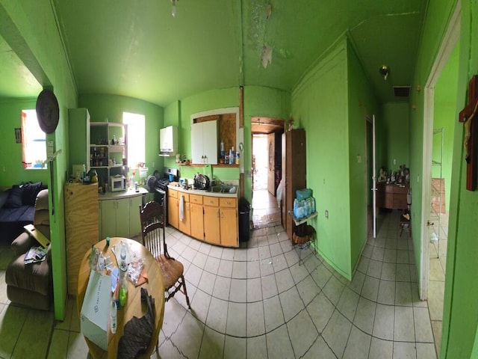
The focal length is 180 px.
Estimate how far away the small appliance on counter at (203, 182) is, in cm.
272.1
